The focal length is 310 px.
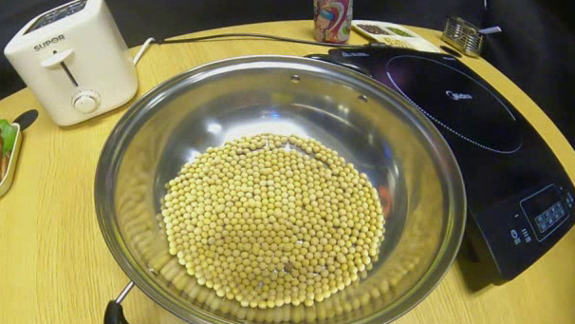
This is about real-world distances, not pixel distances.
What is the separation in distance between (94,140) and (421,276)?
36.7 cm

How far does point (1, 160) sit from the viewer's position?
262 millimetres

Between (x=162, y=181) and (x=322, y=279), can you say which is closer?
(x=322, y=279)

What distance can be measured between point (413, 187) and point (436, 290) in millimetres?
98

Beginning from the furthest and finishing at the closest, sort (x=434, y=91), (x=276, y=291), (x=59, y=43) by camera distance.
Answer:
(x=434, y=91), (x=59, y=43), (x=276, y=291)

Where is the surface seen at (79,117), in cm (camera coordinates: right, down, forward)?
(-25.0, -8.1, 31.6)

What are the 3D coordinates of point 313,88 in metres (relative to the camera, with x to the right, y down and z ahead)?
(0.028, -0.081, 0.289)

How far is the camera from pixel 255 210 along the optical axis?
25.0cm

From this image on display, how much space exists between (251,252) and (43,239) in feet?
0.695

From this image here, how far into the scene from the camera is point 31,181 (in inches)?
10.59

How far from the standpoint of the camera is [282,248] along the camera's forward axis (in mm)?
228

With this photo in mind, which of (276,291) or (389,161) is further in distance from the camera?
(389,161)

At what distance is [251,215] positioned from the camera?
246 millimetres

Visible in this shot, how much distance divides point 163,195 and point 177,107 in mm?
92

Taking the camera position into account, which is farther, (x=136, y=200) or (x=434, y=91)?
(x=434, y=91)

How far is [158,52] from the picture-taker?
1.537ft

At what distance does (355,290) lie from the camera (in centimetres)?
19.5

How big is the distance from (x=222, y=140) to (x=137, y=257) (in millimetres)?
165

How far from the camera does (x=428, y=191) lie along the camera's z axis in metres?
0.221

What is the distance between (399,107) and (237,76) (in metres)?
0.147

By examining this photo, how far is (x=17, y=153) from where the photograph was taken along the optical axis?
293 mm

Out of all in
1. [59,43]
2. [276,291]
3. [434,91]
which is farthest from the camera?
[434,91]

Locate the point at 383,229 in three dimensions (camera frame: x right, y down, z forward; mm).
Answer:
(83, 58, 243)
